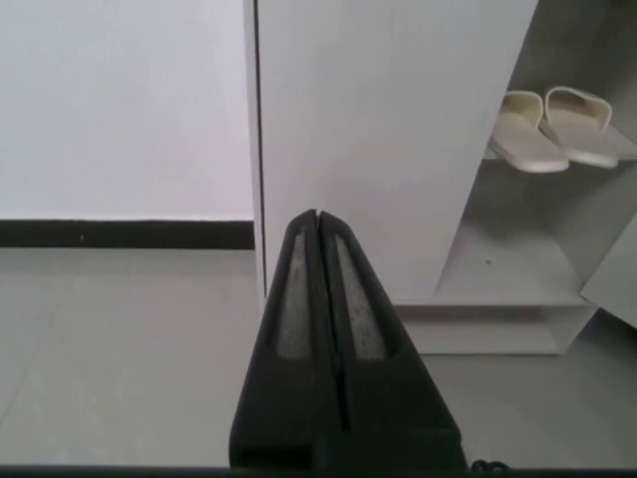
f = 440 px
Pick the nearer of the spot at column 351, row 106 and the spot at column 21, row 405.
spot at column 351, row 106
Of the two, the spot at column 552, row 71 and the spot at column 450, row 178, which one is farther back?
spot at column 552, row 71
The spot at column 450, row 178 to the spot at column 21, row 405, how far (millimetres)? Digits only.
616
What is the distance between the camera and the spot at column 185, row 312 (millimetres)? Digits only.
680
